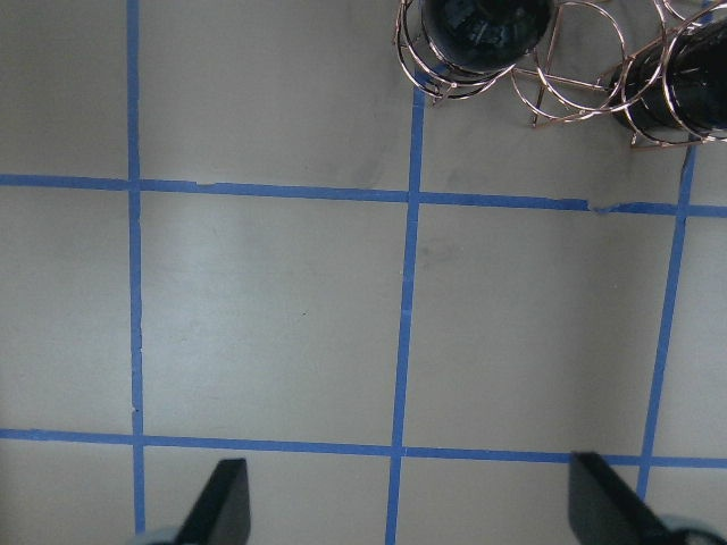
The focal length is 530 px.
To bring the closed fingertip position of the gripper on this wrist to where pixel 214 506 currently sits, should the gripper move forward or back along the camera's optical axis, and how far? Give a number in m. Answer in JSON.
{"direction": "back", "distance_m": 0.042}

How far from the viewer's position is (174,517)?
50.7 cm

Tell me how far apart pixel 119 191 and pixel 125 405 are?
19.8 centimetres

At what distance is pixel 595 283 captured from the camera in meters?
0.471

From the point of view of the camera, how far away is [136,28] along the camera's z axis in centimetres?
43.5

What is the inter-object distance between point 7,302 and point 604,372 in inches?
21.61

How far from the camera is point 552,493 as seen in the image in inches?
19.83

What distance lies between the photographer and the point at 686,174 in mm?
455

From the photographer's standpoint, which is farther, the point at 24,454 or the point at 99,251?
the point at 24,454

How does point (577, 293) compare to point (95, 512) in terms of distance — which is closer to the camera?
point (577, 293)

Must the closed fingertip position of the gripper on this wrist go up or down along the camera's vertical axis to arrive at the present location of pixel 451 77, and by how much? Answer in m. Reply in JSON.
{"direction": "up", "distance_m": 0.189}

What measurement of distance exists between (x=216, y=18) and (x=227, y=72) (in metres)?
0.043

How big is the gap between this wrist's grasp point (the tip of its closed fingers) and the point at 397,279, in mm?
315

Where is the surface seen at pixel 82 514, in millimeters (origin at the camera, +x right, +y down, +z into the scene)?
(-279, 239, 506)

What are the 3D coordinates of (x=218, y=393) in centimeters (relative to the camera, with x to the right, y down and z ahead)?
(-14.1, 11.5, 48.7)

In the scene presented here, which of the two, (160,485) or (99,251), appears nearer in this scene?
(99,251)

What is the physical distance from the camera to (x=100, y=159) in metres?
0.452

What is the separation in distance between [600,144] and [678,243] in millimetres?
114

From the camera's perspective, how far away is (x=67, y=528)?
0.508 metres

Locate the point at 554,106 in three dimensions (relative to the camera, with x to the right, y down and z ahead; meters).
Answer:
(0.156, -0.138, 0.445)

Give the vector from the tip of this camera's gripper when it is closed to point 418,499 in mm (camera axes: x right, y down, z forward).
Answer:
(36, 161, 345)

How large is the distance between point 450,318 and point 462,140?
158 millimetres

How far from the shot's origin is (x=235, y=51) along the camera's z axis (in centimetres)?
43.8

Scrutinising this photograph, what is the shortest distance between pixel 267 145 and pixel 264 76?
57 mm

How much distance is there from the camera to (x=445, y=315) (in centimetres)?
47.5
